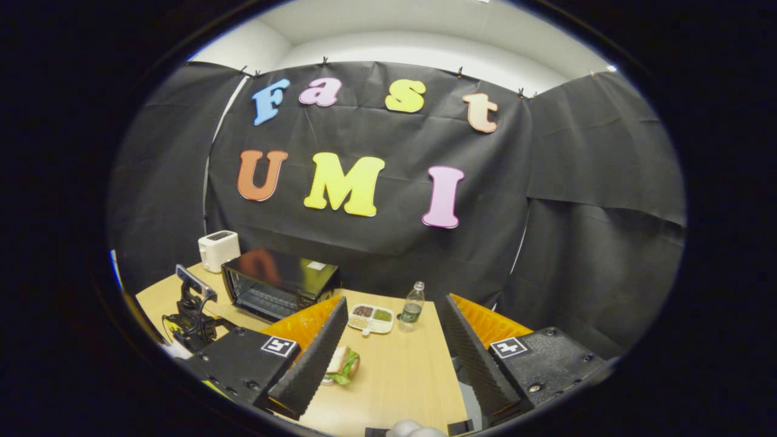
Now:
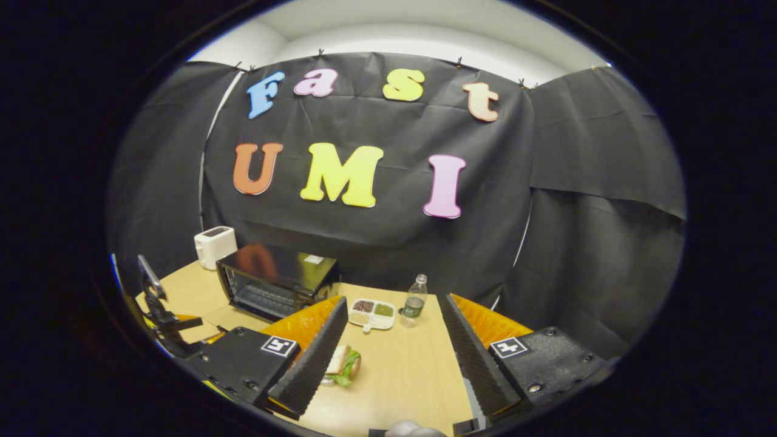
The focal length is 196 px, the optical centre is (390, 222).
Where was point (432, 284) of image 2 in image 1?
[430, 292]
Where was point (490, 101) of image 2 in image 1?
[489, 112]
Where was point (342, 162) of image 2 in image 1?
[345, 172]
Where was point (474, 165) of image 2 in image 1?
[472, 177]
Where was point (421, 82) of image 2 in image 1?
[422, 93]
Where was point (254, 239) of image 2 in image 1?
[257, 244]
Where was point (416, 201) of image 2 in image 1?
[415, 211]
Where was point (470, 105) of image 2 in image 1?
[469, 117]
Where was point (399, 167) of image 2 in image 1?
[399, 178]
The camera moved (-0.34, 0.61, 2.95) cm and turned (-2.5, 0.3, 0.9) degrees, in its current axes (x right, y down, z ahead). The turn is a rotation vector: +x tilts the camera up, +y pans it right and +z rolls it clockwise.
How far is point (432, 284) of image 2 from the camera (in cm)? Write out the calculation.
In image 1: (430, 292)
Lens distortion: too large to triangulate
Depth by eye ≈ 83.8 cm
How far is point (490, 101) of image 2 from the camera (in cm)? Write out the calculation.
In image 1: (489, 112)
Lens distortion: too large to triangulate
Depth by eye ≈ 68.0 cm
